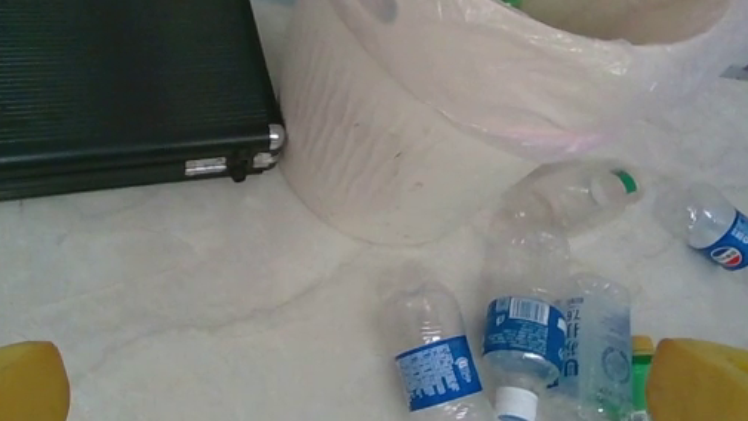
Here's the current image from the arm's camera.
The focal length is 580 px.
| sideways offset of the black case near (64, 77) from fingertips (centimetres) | 22.2 to the left |
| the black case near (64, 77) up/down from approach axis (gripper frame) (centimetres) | 7.2 down |
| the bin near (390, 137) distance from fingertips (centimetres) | 28.8 |
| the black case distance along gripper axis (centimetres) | 36.0 |
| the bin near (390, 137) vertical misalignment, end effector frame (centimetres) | 8.3 down |
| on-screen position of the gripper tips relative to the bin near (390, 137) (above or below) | below |
